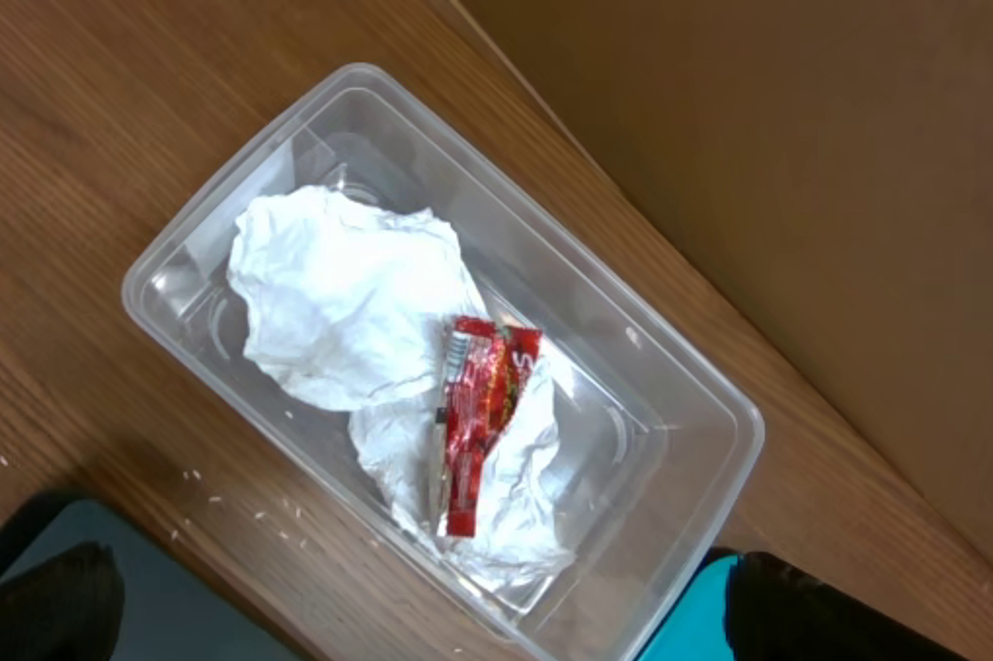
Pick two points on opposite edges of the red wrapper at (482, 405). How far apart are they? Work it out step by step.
Actual span ≈ 13.2 cm
Edges: (459, 534), (497, 325)
Apparent span = √((497 − 459)² + (534 − 325)²) = 212 px
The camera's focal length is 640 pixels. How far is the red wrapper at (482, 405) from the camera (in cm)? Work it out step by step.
Distance = focal length × actual span ÷ apparent span = 640 × 13.2 ÷ 212 = 39.8 cm
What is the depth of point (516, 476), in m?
0.405
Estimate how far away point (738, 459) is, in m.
0.357
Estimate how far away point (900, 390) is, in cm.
44.0
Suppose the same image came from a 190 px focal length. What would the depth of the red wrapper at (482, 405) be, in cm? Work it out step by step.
Distance = focal length × actual span ÷ apparent span = 190 × 13.2 ÷ 212 = 11.8 cm
